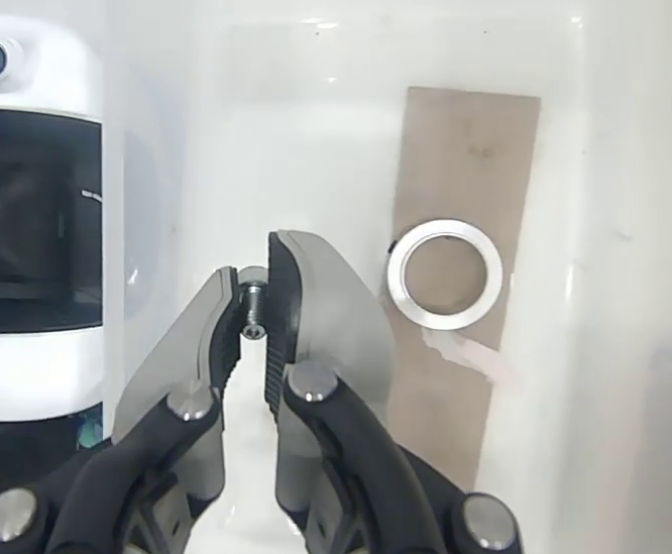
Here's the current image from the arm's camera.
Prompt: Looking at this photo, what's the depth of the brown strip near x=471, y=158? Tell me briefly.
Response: 9.4 inches, roughly.

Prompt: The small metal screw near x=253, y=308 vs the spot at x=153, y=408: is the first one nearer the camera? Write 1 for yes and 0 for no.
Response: 0

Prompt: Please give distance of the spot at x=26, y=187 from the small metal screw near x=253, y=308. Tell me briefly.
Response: About 25.8 inches.

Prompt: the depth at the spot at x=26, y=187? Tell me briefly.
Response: Maybe 24.2 inches.

